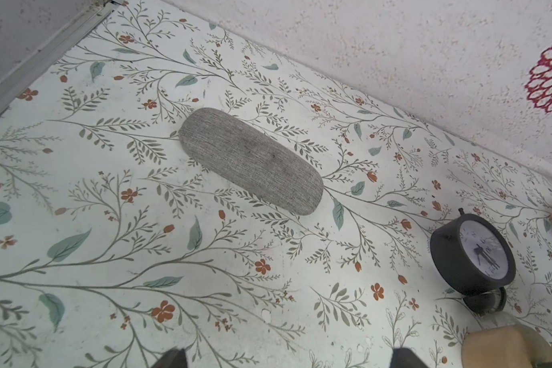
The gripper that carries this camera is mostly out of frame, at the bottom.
the black clock @ (x=472, y=258) L/R of the jaws: Right.
horizontal and vertical gripper correction for the grey case @ (x=249, y=161): Left: 4.5 cm, then up: 0.8 cm.
forward gripper travel left to the grey case @ (x=249, y=161): 19.5 cm.
viewer distance to the black clock @ (x=472, y=258): 29.6 cm.
